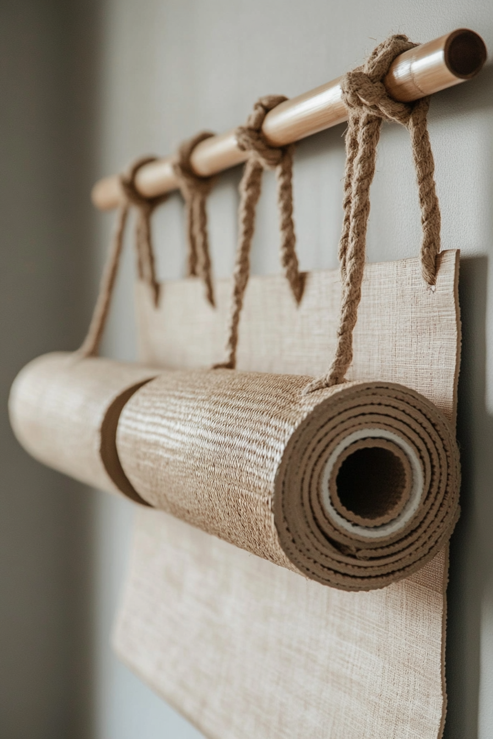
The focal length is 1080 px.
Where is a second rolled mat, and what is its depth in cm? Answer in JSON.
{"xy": [299, 470], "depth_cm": 68.2}
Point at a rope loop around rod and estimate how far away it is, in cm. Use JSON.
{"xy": [360, 180], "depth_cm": 74.1}
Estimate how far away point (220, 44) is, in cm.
103.1
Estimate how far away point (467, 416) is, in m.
0.75
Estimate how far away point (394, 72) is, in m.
0.72
